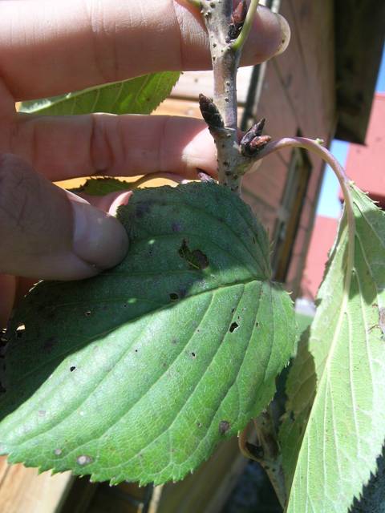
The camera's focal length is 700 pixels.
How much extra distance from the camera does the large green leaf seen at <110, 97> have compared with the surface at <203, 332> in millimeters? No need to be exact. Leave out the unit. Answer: 61
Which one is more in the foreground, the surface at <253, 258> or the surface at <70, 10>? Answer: surface at <253, 258>
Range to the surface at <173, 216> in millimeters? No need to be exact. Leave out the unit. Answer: 143
